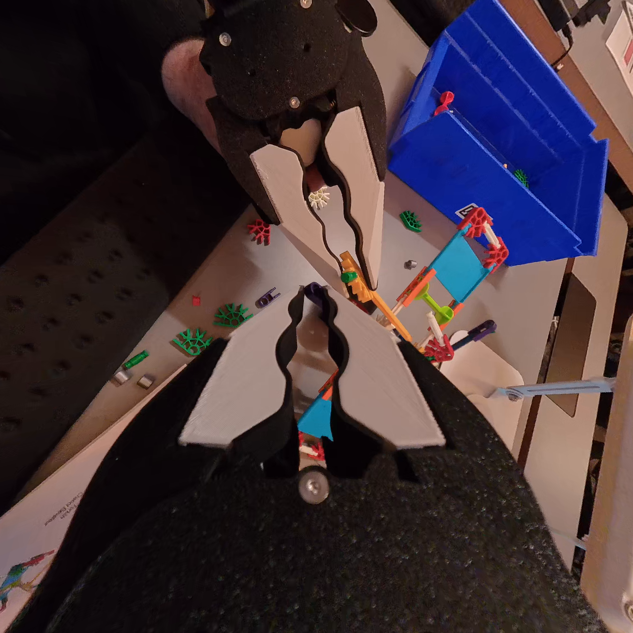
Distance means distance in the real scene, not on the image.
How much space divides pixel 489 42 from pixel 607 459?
1.625 feet

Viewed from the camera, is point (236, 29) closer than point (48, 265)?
Yes

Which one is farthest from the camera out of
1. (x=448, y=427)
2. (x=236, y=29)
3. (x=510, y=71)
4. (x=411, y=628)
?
(x=510, y=71)

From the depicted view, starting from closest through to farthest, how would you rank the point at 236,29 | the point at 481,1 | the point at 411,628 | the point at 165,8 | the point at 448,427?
the point at 411,628 → the point at 448,427 → the point at 236,29 → the point at 165,8 → the point at 481,1

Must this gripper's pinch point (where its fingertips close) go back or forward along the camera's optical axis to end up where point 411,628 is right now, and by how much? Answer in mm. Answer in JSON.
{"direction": "back", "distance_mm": 116}

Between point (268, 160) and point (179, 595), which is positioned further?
point (268, 160)

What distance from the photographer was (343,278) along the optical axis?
0.540ft

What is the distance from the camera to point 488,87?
0.389 m

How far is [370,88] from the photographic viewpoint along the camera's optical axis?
143 mm

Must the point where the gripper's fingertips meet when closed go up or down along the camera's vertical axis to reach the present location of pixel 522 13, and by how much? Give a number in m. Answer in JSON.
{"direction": "up", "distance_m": 0.506}

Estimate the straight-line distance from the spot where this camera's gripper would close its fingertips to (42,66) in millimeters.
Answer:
240

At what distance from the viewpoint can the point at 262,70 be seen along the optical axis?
0.136 meters

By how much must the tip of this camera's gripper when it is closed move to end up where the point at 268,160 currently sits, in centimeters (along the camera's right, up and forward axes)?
(-2.8, 7.3, -0.3)

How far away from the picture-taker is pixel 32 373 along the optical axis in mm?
183

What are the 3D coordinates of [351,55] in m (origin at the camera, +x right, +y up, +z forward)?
(0.018, 0.137, 0.139)

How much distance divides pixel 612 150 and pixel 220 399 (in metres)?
0.867

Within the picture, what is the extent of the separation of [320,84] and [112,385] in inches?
10.03

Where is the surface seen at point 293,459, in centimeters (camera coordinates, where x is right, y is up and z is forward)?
(-2.2, -13.4, 25.0)

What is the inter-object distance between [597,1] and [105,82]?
0.883 metres

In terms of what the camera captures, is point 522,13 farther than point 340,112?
Yes

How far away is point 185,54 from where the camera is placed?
0.608ft

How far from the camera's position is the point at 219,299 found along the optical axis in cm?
25.6

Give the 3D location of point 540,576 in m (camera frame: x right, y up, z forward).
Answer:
(0.036, -0.042, 0.043)

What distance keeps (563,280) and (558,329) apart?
109 mm

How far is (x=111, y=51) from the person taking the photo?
0.672 ft

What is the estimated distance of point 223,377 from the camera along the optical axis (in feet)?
0.261

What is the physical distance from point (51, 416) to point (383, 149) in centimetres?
28.0
